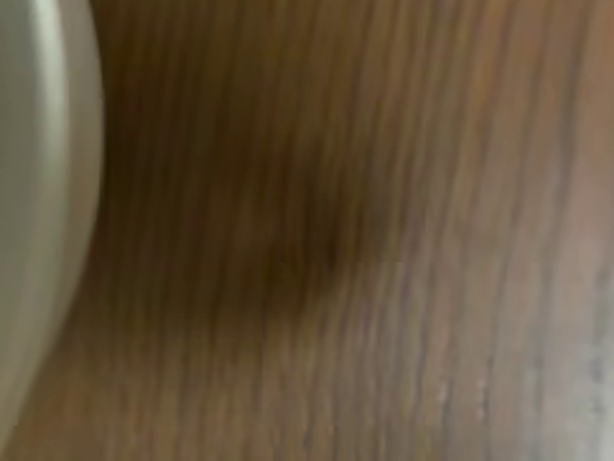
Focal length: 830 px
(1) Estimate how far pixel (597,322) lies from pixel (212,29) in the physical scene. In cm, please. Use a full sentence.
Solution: The Euclidean distance from pixel (212,29) to pixel (597,322) measures 8.6 centimetres.
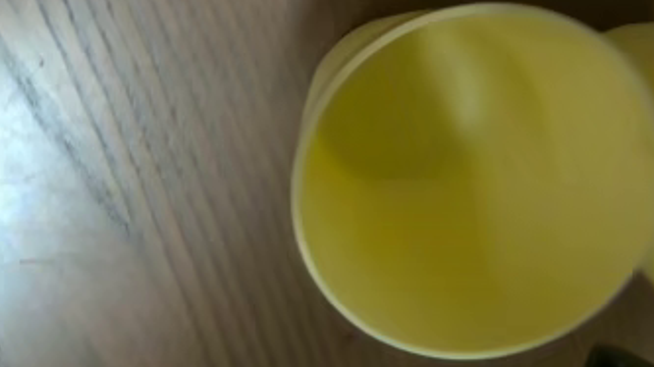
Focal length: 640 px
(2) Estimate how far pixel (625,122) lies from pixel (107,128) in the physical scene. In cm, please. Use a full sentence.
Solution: The Euclidean distance from pixel (107,128) to pixel (625,122) measures 15.0 centimetres.
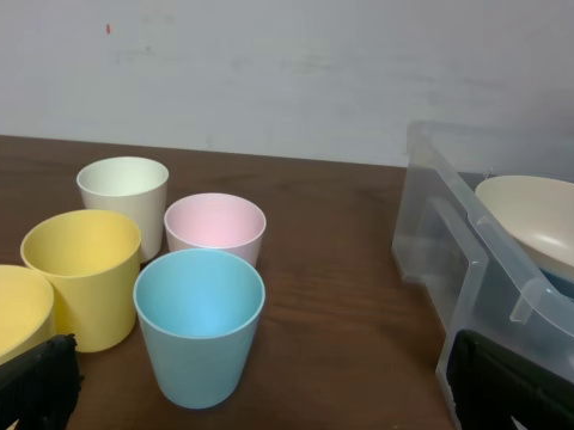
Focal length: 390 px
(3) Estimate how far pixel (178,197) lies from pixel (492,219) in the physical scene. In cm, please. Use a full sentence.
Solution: The Euclidean distance from pixel (492,219) to pixel (178,197) measures 35.3 centimetres.
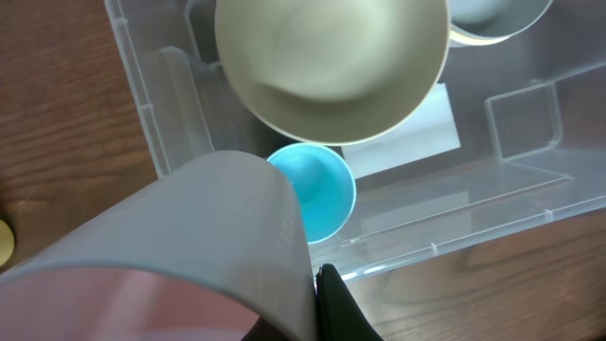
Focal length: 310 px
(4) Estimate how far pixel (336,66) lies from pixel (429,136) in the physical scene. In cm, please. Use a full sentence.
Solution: The Euclidean distance from pixel (429,136) to pixel (336,66) measures 12.5 centimetres.
